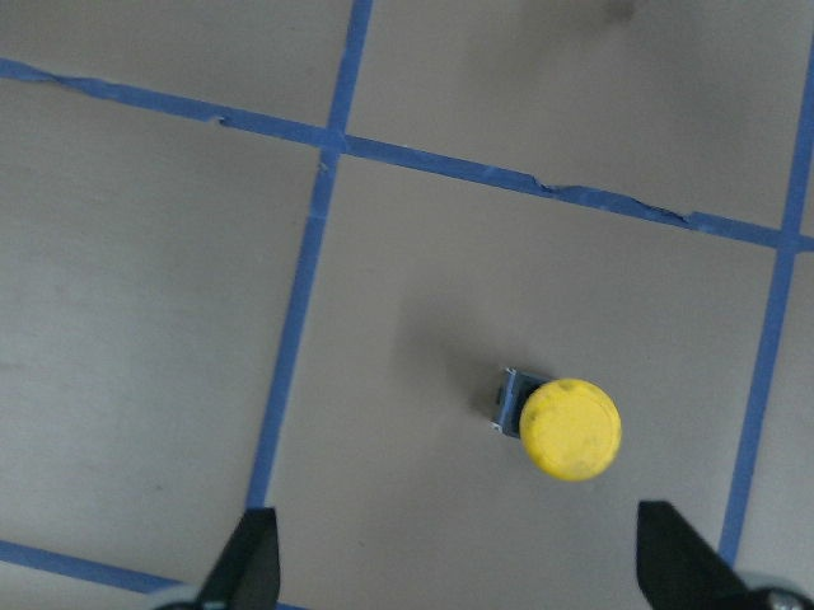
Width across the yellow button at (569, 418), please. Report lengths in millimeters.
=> approx. 36 millimeters
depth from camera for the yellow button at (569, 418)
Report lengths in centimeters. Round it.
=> approx. 22 centimeters
